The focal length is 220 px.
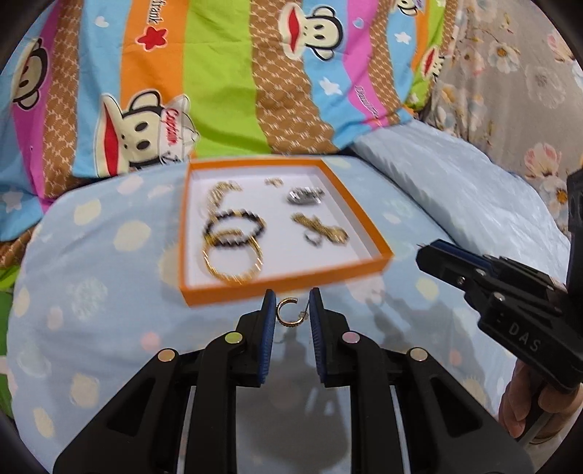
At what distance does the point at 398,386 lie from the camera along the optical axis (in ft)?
0.204

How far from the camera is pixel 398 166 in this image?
39.1 cm

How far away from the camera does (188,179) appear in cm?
26.5

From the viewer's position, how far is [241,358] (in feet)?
0.237

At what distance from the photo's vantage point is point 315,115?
1.438 feet

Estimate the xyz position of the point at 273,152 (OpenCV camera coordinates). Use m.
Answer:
(-0.035, -0.164, 0.417)

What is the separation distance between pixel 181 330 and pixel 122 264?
102mm

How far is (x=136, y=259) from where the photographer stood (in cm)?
19.5

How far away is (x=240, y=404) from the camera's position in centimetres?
12.8

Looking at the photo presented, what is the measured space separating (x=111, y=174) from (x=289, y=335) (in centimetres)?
41.0

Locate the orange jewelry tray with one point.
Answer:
(277,287)

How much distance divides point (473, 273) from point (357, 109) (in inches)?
21.22

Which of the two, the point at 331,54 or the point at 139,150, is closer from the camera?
the point at 139,150

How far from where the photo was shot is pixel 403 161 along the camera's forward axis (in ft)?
1.329

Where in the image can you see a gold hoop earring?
(288, 314)

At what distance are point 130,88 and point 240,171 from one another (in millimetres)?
285

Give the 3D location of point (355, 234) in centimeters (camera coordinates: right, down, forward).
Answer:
(8.1, -0.2, 27.7)

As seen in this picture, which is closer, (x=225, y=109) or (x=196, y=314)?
(x=196, y=314)

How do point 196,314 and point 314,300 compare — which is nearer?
point 314,300
